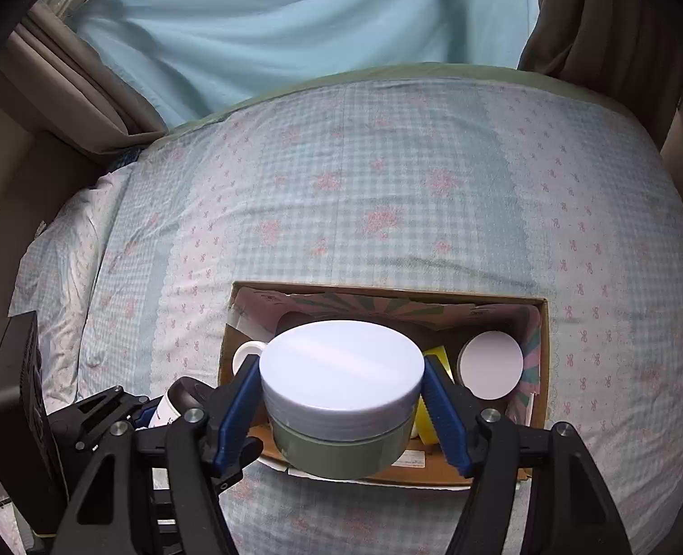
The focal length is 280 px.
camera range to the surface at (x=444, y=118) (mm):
393
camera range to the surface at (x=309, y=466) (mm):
92
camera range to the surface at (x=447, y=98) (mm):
405
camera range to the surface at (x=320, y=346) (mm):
116
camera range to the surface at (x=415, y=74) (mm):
448
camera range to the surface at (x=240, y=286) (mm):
286
